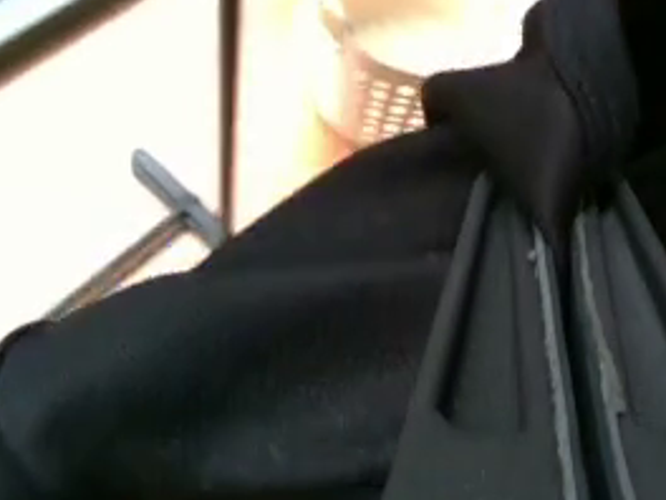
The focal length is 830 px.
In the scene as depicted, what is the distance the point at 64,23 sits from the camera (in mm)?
1344

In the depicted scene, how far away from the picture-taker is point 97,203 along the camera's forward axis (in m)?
1.26

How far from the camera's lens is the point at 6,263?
122.6 cm

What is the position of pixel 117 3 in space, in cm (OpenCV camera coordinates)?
(-34.1, -40.0, 138.9)

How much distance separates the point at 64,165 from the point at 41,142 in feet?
0.16

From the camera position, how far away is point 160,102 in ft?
4.38

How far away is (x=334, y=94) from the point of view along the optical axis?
121.8 centimetres

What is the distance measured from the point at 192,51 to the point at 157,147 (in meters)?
0.18

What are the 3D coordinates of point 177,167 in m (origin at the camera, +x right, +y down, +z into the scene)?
(-0.227, -0.126, 1.297)

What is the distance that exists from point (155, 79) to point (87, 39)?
0.12 metres

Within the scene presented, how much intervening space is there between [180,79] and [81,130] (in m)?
0.17

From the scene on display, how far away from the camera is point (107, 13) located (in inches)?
54.36

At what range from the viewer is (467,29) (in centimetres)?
129.8

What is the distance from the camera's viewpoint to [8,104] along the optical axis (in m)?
1.31

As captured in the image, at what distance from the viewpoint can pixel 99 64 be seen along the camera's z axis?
1.35m

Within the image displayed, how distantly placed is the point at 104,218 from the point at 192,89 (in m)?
0.25

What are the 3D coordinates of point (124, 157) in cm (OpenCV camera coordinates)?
(-30.3, -14.0, 129.4)

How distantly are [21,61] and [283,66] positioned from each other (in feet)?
1.28
